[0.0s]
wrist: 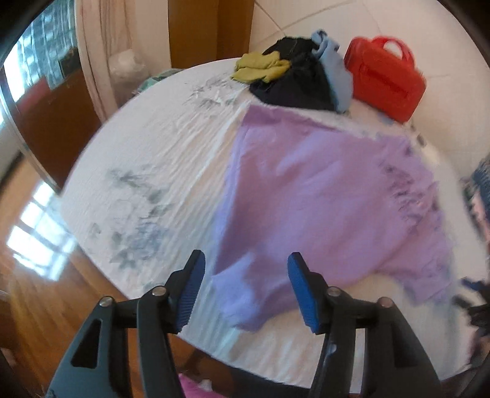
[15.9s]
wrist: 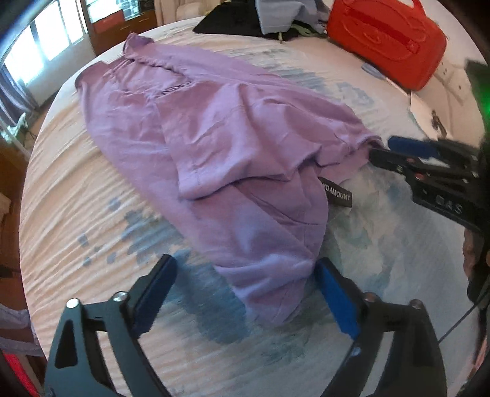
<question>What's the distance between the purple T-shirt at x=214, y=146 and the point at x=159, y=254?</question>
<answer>84 mm</answer>
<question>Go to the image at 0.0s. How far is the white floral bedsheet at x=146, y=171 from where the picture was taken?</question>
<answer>249 mm</answer>
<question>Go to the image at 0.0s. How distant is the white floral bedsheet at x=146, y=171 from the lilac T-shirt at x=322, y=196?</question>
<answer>256 mm</answer>
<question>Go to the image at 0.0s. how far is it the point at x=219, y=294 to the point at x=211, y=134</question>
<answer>246 mm</answer>
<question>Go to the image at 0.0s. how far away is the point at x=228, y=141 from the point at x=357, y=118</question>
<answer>373 mm</answer>
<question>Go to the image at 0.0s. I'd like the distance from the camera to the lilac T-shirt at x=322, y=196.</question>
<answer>251 mm</answer>
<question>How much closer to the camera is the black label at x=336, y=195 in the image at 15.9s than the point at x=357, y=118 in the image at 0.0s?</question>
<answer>277 mm</answer>
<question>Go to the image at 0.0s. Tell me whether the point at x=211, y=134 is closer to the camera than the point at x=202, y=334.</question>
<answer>no</answer>
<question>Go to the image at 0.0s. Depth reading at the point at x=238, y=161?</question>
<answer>270 mm</answer>
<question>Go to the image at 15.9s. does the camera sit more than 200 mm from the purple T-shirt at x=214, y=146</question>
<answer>no</answer>
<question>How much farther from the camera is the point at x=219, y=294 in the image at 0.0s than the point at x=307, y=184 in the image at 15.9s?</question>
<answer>54 mm</answer>
